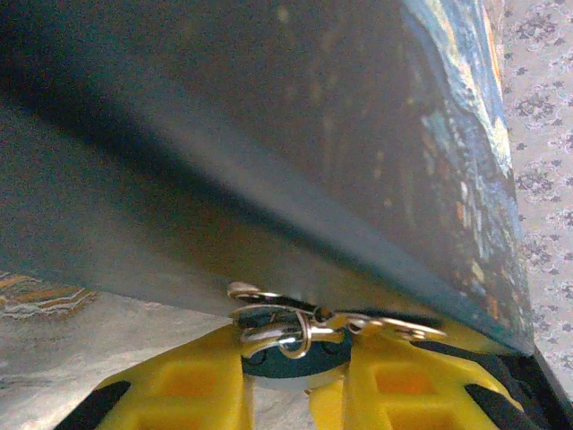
(1) Depth-wise, the point at (36, 111) or the thin silver shackle at (285, 328): which comes first?
Solution: the point at (36, 111)
(2) What's the camera's distance to the painted box at (312, 134)?
Solution: about 4.2 cm
(3) How much deeper does the small blue-grey padlock at (269, 361) sit in the image than the point at (331, 216)?
Solution: about 3.9 cm
(4) Depth reading at the point at (338, 224)?
Solution: about 4.3 cm
(5) What distance separates the point at (542, 78) from the camera?
Solution: about 52.8 cm
